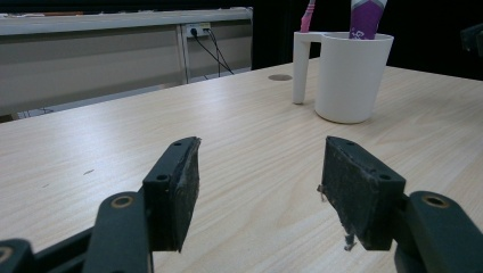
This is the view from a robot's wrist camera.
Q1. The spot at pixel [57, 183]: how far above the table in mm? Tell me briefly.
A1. Relative to the table, the height of the spot at pixel [57, 183] is 0 mm.

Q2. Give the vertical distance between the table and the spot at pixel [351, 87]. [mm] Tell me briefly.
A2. Measured up from the table, the spot at pixel [351, 87] is at 48 mm.

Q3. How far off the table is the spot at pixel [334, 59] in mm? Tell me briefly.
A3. The spot at pixel [334, 59] is 78 mm above the table.

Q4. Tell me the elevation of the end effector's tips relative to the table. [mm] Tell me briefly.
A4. The tool tip's height over the table is 75 mm.

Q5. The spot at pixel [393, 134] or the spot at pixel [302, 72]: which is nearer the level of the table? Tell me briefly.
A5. The one that's lower is the spot at pixel [393, 134].

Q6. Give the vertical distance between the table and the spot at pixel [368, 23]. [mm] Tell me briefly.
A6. The spot at pixel [368, 23] is 112 mm above the table.

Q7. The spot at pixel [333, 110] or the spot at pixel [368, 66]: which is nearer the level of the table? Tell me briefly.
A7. The one that's lower is the spot at pixel [333, 110].

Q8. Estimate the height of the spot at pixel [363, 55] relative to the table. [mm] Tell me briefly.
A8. The spot at pixel [363, 55] is 84 mm above the table.

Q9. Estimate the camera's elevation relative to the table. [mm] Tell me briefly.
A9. The camera is 137 mm above the table.

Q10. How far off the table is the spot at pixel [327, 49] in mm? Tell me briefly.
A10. The spot at pixel [327, 49] is 86 mm above the table.

